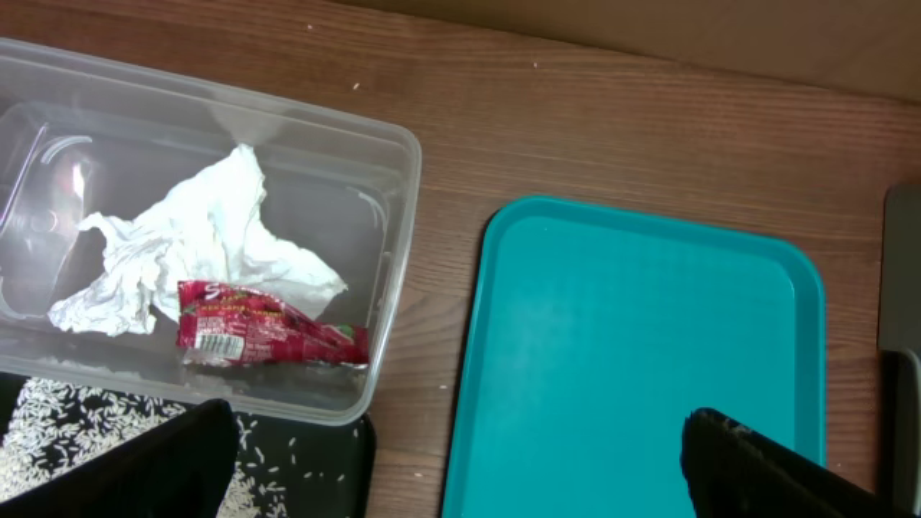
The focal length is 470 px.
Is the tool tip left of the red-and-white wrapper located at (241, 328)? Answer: No
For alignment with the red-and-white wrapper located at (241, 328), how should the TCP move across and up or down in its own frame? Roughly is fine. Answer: 6 in left; 5 in down
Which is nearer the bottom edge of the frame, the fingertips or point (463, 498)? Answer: Point (463, 498)
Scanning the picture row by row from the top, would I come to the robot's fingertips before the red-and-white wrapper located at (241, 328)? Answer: No
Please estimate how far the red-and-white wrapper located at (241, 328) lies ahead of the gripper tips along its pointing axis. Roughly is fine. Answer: Approx. 8 in
